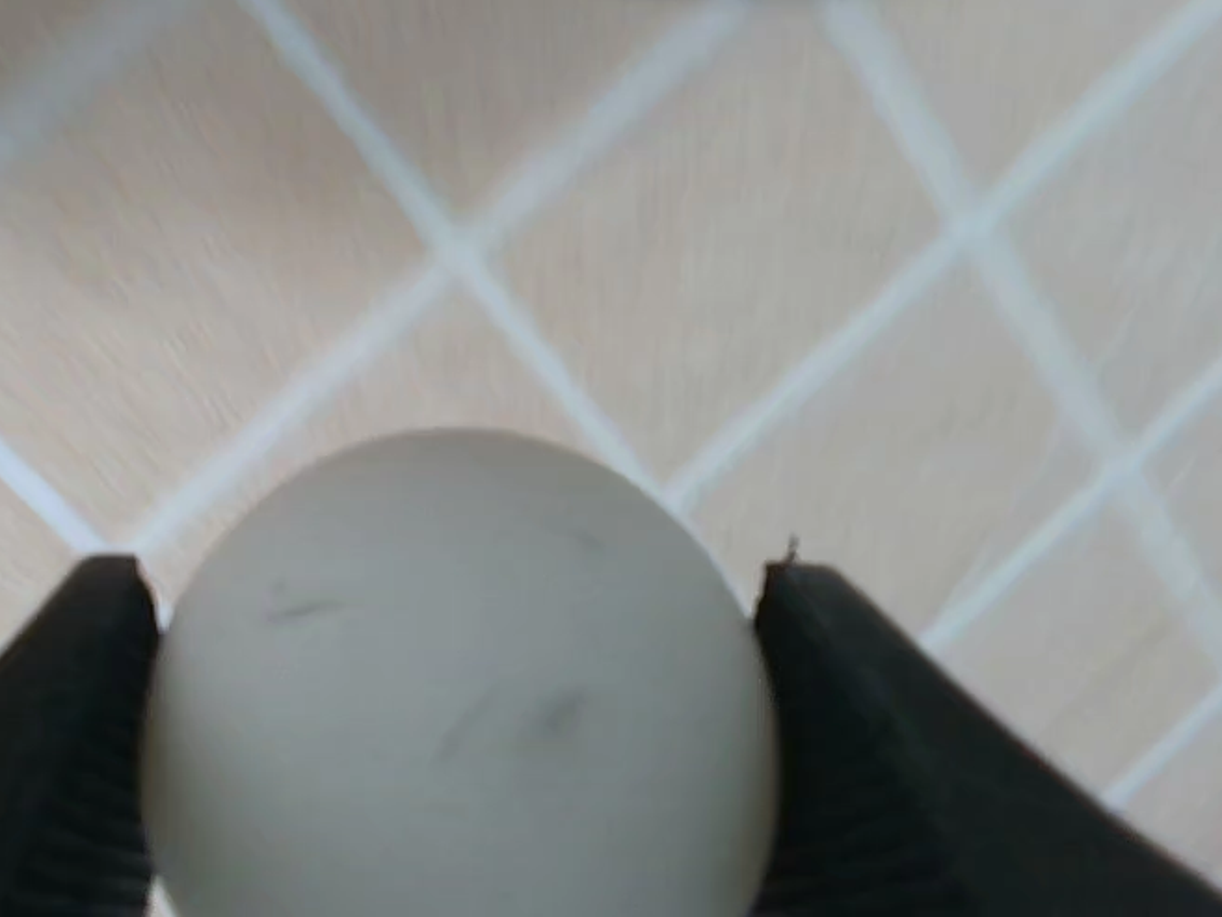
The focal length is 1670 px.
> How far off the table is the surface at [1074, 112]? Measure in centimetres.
0.0cm
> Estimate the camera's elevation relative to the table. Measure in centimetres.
15.6cm
